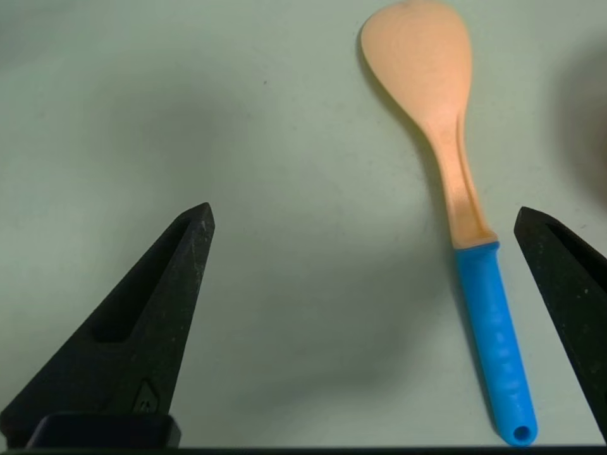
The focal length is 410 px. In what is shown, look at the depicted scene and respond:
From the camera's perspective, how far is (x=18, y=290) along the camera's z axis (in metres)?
0.177

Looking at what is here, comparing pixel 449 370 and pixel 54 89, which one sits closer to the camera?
pixel 449 370

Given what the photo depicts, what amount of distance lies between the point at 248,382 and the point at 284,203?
73mm

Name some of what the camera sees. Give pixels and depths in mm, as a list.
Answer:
- spoon (462, 184): 149 mm

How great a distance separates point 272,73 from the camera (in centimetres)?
17.2

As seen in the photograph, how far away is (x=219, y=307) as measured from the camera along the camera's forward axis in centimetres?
16.7

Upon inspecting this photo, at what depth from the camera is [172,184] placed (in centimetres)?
17.3

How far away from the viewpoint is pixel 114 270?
0.173 m

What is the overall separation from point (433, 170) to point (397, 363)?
0.077 metres

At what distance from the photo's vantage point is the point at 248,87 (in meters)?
0.173

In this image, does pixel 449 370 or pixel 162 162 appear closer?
pixel 449 370

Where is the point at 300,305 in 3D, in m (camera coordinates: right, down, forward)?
(-0.001, 0.031, 0.163)

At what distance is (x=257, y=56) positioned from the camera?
0.173 m

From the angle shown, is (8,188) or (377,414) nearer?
(377,414)

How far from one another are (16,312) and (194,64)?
0.128m

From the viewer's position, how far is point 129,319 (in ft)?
0.269

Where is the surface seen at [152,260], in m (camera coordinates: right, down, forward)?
(-0.035, 0.008, 0.096)

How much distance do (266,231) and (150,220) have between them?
0.049 m
